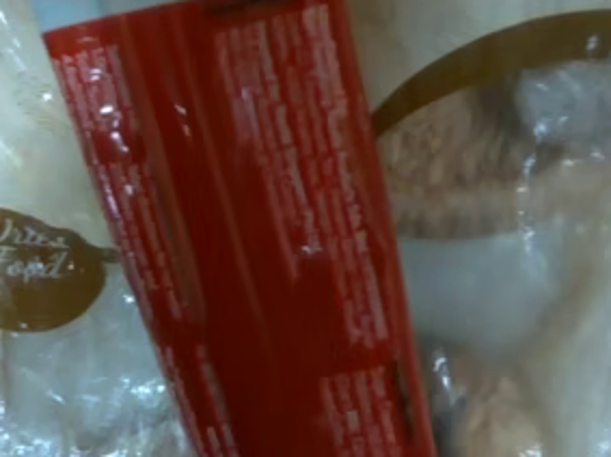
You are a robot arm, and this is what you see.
<question>The surface at (575,203): less than 0.2 m from camera?</question>
<answer>Yes.</answer>
<question>Find the depth of the surface at (599,212). A rough figure will do.</question>
<answer>Looks like 0.10 m.</answer>
<question>Please compute the straight-line distance between the surface at (238,283) and the surface at (599,212). A rough figure will do.</question>
<answer>Estimated: 0.05 m.</answer>
<question>Please verify whether the lens is less than 0.044 m from the surface at (573,251).</question>
<answer>No.</answer>
<question>What's the camera's distance to the surface at (238,283)? A rough figure will do.</question>
<answer>Approximately 0.08 m.</answer>
